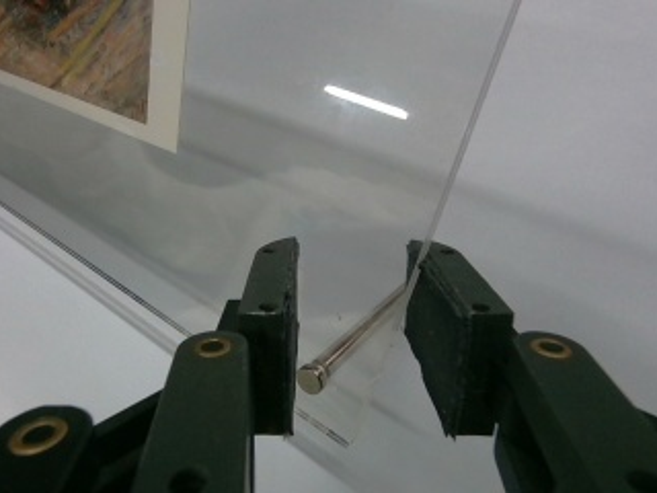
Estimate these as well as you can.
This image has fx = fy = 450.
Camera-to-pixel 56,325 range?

~0.174 m

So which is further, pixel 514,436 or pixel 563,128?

pixel 563,128

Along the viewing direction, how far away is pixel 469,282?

~0.085 m

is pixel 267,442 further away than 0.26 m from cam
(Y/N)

N

